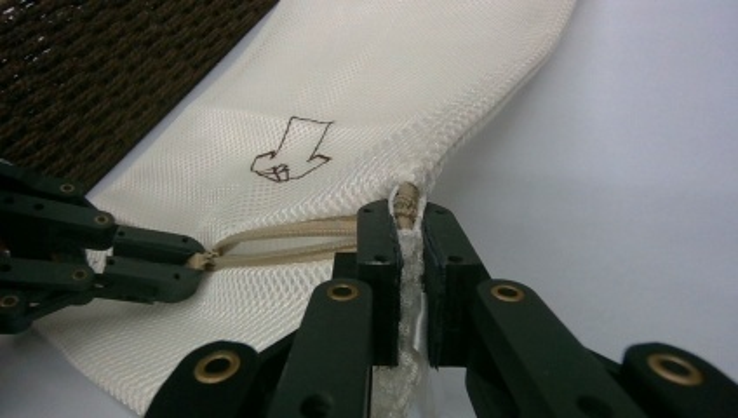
> depth of point x=161, y=361
(Unit: centimetres) Number only.
17.4
> How much is the distance from point x=366, y=98 to point x=441, y=215? (Unit: centimetres) Number only.
18.7
> Measure how far point x=357, y=201 and point x=77, y=314 are from each other. (Unit: centimetres) Number only.
19.3
> Is point x=357, y=201 more in the foreground than point x=441, y=215? Yes or no?
no
> Is the distance from the camera to point x=545, y=288 smaller than the distance from the camera to point x=201, y=237? Yes or no?
yes
> Give me the direct distance from point x=545, y=288 to point x=161, y=361. (Unit: centimetres) Number only.
17.4
> How far away from the viewer does point x=77, y=314 sit? (Unit: centimetres) Number only.
21.5
